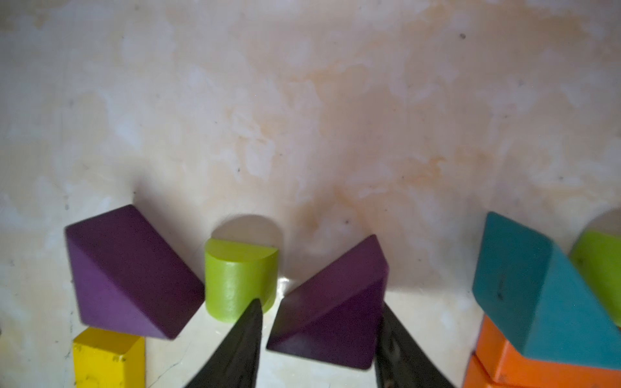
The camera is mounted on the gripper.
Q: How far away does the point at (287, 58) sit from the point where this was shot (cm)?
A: 9.1 cm.
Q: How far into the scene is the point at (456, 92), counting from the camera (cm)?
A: 8.8 cm.
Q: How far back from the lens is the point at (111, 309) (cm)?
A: 8.8 cm.
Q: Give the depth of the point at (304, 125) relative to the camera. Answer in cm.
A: 9.5 cm.
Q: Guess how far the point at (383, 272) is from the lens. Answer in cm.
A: 7.6 cm.
